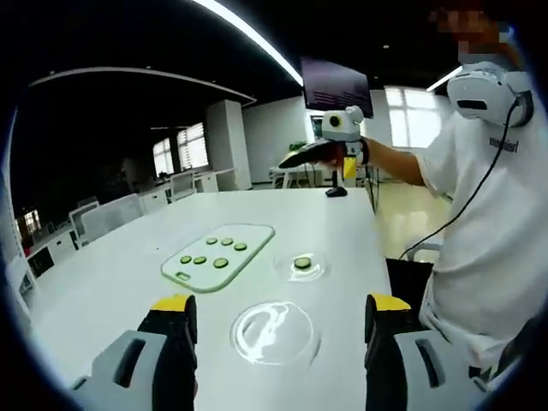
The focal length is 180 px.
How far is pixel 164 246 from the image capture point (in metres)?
0.466

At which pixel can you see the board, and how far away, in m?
(216, 257), 0.384 m

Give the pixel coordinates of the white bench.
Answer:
[128,274]

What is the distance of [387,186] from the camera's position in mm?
3724

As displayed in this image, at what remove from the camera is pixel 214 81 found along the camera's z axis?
2.830 m

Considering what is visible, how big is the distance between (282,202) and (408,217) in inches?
87.55

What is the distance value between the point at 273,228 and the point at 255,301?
11.07 inches

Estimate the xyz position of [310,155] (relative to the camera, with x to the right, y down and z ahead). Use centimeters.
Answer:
(6.2, -10.6, 34.8)

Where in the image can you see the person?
(487,214)

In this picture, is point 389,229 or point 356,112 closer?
point 356,112

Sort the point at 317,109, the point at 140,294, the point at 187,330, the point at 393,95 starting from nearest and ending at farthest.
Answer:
1. the point at 187,330
2. the point at 140,294
3. the point at 317,109
4. the point at 393,95

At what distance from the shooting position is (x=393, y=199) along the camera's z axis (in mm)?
2848

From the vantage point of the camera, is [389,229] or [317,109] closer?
[317,109]

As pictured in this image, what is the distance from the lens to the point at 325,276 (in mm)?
290

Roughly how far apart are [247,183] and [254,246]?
14.800 ft

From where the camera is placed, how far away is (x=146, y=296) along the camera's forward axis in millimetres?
252

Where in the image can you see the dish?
(274, 334)

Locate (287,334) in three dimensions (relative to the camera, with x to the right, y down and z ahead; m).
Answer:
(0.010, 0.160, 0.190)

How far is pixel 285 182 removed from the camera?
2.436m

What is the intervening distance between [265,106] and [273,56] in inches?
108.09

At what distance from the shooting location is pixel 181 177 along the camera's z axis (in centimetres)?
239.1
